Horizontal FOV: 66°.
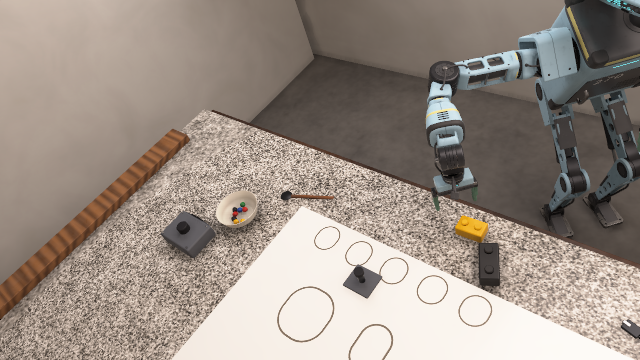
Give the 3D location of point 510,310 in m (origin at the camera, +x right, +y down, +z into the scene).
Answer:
(0.544, 0.372, 1.416)

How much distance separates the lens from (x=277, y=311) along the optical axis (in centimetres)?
162.0

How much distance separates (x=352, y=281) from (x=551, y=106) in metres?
1.017

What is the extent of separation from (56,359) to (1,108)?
125.6 centimetres

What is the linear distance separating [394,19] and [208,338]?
92.17 inches

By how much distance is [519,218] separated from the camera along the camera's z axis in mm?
2470

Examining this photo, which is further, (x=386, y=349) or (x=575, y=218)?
(x=575, y=218)

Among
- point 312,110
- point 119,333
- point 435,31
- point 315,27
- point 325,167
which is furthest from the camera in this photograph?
point 315,27

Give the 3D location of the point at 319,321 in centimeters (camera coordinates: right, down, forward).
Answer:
(-0.2, 44.4, 155.6)

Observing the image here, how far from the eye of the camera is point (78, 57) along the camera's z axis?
251.7 cm

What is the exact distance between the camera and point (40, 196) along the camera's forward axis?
2.591 meters

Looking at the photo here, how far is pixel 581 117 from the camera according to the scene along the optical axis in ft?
9.145

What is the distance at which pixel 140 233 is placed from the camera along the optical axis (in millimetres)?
2054

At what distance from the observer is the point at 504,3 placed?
261.5 cm

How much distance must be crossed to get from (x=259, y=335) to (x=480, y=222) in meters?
0.796

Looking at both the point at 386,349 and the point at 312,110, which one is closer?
the point at 386,349

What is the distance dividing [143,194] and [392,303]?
1261 millimetres

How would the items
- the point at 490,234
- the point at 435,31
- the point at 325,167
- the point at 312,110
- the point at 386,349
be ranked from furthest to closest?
the point at 312,110, the point at 435,31, the point at 325,167, the point at 490,234, the point at 386,349

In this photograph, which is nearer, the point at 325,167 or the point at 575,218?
the point at 325,167

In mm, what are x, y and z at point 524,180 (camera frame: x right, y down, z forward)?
(1076, 3, 2612)

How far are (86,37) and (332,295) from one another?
1.880 metres

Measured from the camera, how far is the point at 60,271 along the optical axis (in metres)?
2.034

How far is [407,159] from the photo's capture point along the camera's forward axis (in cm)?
293.4
